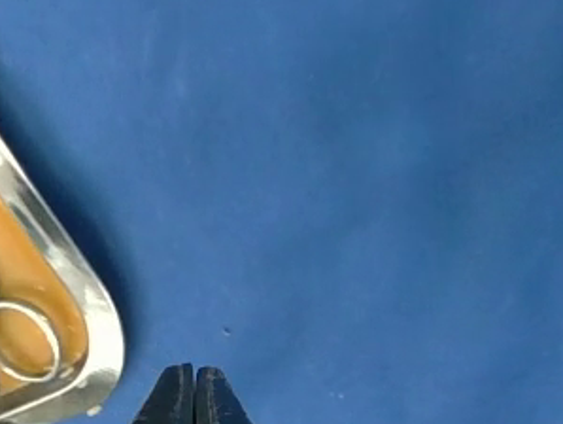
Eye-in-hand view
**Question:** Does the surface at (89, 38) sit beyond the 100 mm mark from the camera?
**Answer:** Yes

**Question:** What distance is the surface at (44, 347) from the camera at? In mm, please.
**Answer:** Maybe 232 mm.

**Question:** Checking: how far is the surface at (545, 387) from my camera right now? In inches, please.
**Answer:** Looks like 8.4 in.

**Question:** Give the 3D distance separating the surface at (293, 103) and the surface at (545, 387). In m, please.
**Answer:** Somewhere around 0.107 m.

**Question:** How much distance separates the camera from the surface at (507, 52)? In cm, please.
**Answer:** Maybe 18.1 cm.

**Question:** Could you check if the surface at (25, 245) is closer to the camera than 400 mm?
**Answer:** Yes

